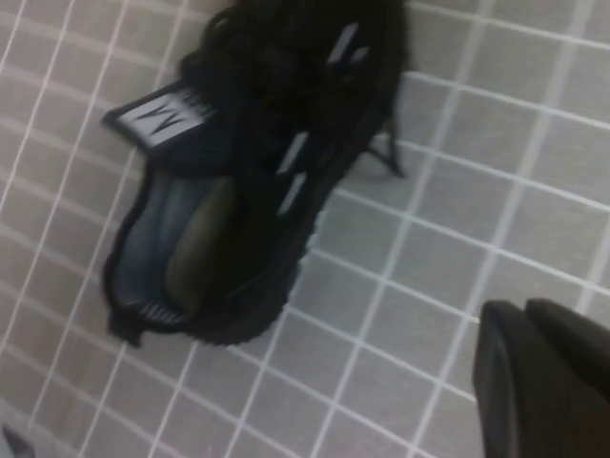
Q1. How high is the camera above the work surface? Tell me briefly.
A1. The camera is 32.6 centimetres above the work surface.

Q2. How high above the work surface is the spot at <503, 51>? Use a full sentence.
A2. Measured up from the work surface, the spot at <503, 51> is at 0.0 centimetres.

